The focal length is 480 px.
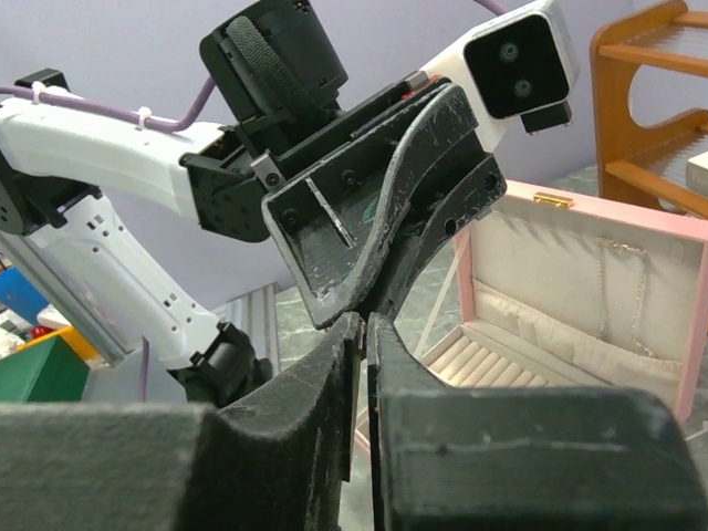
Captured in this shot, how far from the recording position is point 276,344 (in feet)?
2.449

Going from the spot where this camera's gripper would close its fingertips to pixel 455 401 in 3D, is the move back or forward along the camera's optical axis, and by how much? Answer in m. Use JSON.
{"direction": "back", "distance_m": 0.116}

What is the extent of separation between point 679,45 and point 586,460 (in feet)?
1.798

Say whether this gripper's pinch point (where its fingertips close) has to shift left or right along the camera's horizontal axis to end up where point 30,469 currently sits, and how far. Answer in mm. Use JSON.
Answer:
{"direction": "left", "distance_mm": 25}

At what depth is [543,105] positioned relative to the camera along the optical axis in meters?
0.220

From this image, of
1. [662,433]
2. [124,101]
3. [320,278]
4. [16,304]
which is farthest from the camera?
[16,304]

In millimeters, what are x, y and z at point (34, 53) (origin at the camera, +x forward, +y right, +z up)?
(639, -411, 274)

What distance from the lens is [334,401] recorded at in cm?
8.9

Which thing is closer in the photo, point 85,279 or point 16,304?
point 85,279

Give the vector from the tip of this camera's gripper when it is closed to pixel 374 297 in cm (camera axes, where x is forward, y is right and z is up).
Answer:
(1.3, 0.3, 0.7)

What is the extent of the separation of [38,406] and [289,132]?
0.254m

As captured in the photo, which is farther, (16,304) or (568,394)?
(16,304)

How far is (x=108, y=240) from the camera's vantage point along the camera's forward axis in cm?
46.6

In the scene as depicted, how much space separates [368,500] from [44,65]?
67.4 cm

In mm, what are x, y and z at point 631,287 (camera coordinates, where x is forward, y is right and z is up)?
(360, 216, -17)

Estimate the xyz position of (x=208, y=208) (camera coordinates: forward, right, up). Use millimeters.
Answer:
(336, -100, 39)

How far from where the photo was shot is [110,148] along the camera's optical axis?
1.156 feet

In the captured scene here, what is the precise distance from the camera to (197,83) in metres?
0.686

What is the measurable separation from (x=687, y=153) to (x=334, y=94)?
0.465m

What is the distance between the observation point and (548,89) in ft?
0.703

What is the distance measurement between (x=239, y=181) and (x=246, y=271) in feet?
1.859

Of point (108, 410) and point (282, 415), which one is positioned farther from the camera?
point (282, 415)

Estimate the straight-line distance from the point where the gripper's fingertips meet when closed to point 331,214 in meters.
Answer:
0.060

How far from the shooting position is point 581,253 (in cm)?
38.5

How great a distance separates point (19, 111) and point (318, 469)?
0.423m

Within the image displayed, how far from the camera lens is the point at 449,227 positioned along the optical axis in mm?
209

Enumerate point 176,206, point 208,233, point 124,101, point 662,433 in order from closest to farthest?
point 662,433, point 176,206, point 124,101, point 208,233
